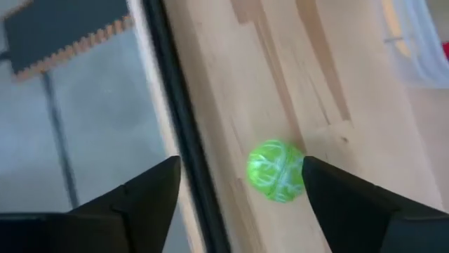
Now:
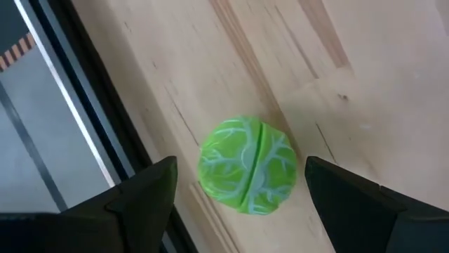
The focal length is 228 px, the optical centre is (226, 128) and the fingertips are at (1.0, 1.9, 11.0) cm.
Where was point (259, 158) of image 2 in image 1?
[286, 164]
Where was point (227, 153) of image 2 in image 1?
[269, 158]
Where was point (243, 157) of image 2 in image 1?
[278, 162]
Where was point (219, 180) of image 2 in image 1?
[261, 173]
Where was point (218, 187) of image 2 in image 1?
[260, 178]
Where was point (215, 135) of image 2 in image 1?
[263, 147]
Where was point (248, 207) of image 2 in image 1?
[275, 194]
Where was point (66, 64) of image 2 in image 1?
[167, 84]
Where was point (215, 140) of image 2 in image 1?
[262, 150]
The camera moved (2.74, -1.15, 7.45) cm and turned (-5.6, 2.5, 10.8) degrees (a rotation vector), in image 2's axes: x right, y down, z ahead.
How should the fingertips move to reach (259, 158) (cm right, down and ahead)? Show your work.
In image 1: (286, 164)
Lens distortion: small
Corrected for the turn = (286, 164) rotated by (5.6, -2.5, -10.8) degrees = (279, 131)
Shift in y = 131 - 158 = -27 px
Pixels from centre = 131 - 128 = 3 px
Depth = (focal length * move down - pixels from centre * move ahead) / shift = (228 * (-1.15) - 3 * 7.45) / (-27) = (-262.2 - 22.35) / (-27) = -284.55 / (-27) = 10.5 cm
Right of the camera = (x - centre x) * depth / focal length = (259 - 226) * 10.5 / 228 = 1.5 cm
Down from the camera = (y - centre y) * depth / focal length = (158 - 128) * 10.5 / 228 = 1.4 cm
From the fingertips = (right, down, depth) - fingertips = (1.5, 1.4, 10.5) - (1.0, 1.9, 11.0) = (0.5, -0.5, -0.5) cm
Would the fingertips close on that exact spot? yes
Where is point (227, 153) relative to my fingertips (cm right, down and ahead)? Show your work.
In image 1: (269, 158)
Lens distortion: small
Corrected for the turn = (269, 158) rotated by (5.6, -2.5, -10.8) degrees = (261, 128)
Shift in x = 261 - 227 = 34 px
Pixels from centre = 261 - 226 = 35 px
Depth = (focal length * move right - pixels from centre * move ahead) / shift = (228 * 2.74 - 35 * 7.45) / 34 = (624.72 - 260.75) / 34 = 363.97 / 34 = 10.7 cm
Right of the camera = (x - centre x) * depth / focal length = (227 - 226) * 10.7 / 228 = 0.0 cm
Down from the camera = (y - centre y) * depth / focal length = (153 - 128) * 10.7 / 228 = 1.2 cm
From the fingertips = (right, down, depth) - fingertips = (0.0, 1.2, 10.7) - (1.0, 1.9, 11.0) = (-1.0, -0.7, -0.3) cm
Would the fingertips close on that exact spot? yes
